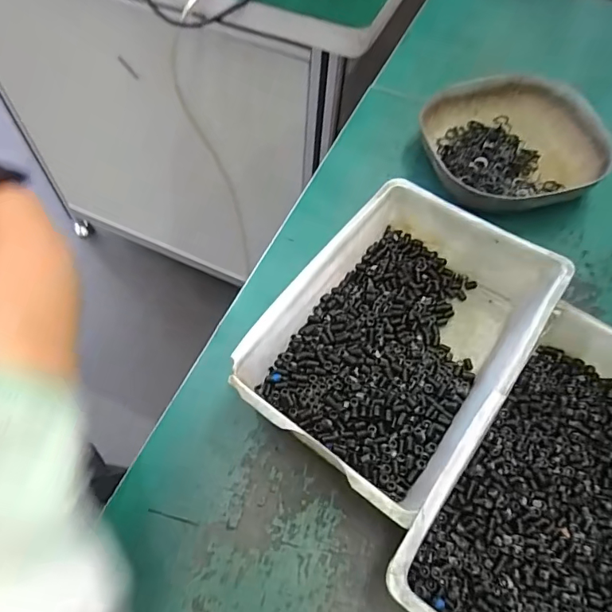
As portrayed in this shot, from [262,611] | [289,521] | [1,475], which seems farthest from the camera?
[289,521]

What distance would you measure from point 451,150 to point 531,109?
8.8 centimetres

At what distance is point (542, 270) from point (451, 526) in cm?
17.3

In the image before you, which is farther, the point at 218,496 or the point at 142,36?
the point at 142,36

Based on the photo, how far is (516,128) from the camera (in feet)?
1.50

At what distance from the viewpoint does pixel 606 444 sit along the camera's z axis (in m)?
0.29

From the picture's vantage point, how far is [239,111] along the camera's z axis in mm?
701

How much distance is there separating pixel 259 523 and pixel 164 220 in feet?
2.90

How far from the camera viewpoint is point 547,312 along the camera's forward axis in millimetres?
296

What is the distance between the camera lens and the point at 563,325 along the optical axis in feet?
1.00

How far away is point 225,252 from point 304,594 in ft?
2.78

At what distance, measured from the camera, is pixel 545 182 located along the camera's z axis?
1.392ft

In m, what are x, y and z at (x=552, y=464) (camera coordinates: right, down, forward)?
(0.145, 0.094, 0.282)

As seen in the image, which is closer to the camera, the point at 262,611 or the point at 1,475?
the point at 1,475

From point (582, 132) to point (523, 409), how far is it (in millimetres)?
283

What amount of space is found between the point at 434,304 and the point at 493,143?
0.595 feet

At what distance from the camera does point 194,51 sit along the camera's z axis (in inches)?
25.83

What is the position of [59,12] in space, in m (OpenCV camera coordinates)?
(-0.370, -0.438, 0.710)

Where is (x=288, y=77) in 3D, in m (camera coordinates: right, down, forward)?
(-0.025, -0.299, 0.636)

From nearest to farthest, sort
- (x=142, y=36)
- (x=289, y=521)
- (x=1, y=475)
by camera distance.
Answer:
1. (x=1, y=475)
2. (x=289, y=521)
3. (x=142, y=36)

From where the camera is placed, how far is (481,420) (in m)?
0.26

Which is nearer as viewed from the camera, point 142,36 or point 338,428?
point 338,428

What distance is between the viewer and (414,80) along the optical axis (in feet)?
1.67
